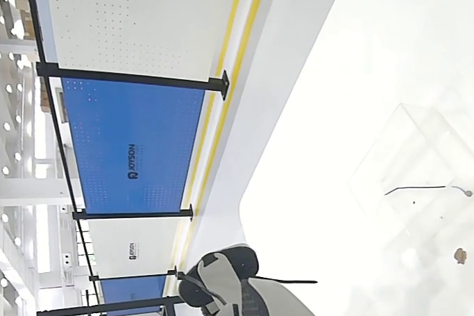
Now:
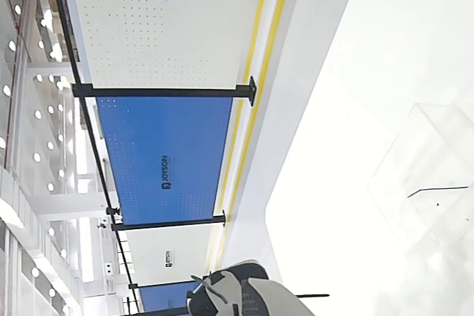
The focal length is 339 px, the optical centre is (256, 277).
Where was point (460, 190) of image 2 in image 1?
[436, 189]
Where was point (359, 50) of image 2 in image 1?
[343, 50]
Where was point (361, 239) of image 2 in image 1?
[337, 235]
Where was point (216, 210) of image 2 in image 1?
[183, 203]
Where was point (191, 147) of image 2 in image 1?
[160, 137]
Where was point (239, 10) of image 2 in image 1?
[216, 2]
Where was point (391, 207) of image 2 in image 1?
[368, 204]
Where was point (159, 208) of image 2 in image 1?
[124, 198]
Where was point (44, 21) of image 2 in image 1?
out of view
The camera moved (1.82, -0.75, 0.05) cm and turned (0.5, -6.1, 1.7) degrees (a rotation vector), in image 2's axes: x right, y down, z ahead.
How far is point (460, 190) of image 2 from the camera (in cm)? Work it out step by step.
In image 1: (436, 189)
Lens distortion: too large to triangulate
Estimated depth ≈ 29.7 cm
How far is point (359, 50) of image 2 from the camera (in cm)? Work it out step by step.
In image 1: (343, 50)
Lens distortion: too large to triangulate
Estimated depth ≈ 40.6 cm
